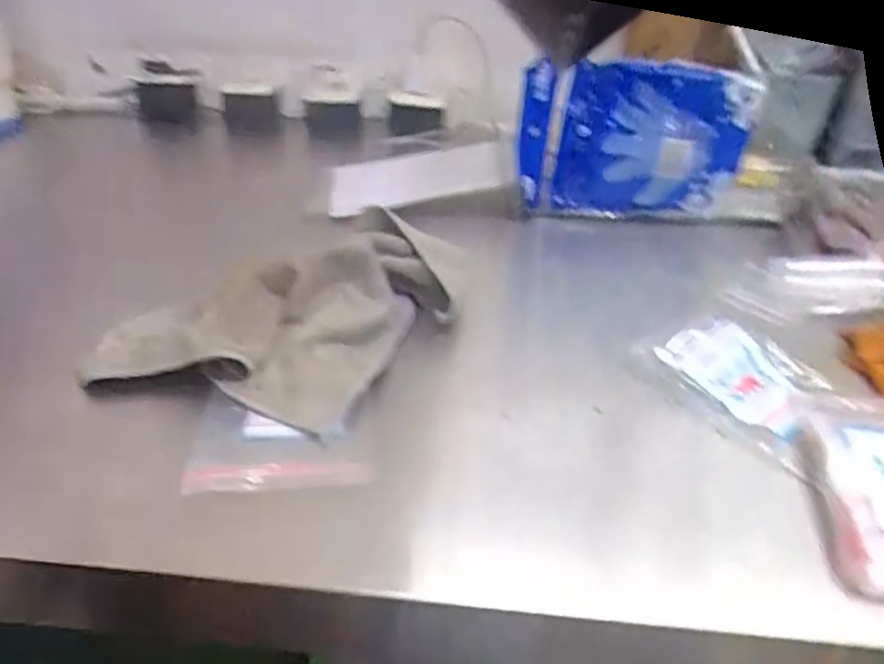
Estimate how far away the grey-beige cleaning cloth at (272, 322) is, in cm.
44.9
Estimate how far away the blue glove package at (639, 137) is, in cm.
60.0
